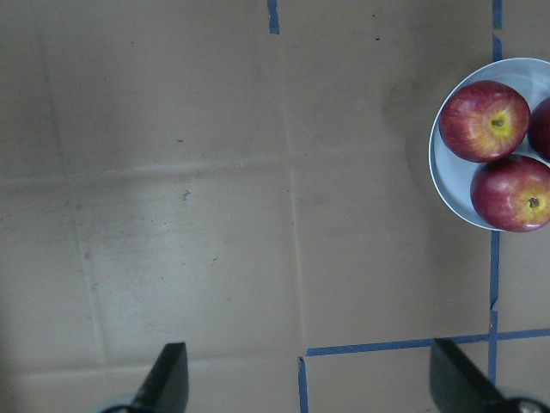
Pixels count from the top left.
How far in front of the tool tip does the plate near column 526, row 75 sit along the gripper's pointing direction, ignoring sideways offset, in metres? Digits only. 0.285
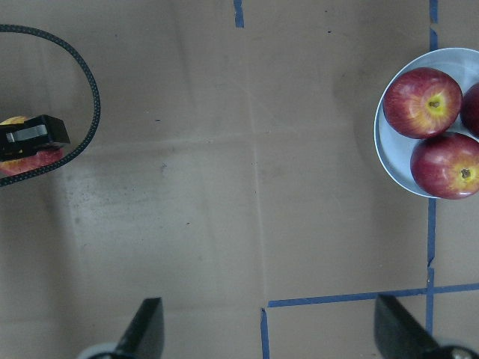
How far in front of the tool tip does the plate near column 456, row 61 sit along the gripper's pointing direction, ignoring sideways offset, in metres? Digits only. 0.284
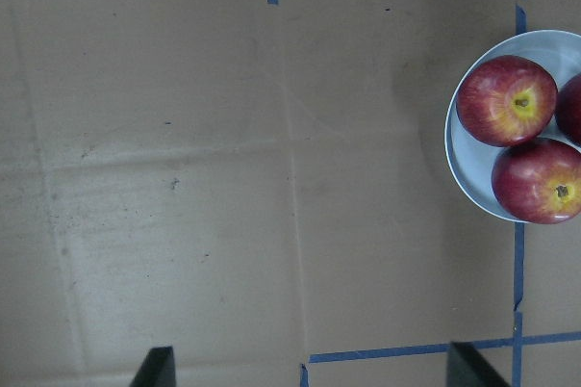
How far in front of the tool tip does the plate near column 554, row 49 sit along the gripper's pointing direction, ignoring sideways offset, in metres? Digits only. 0.287
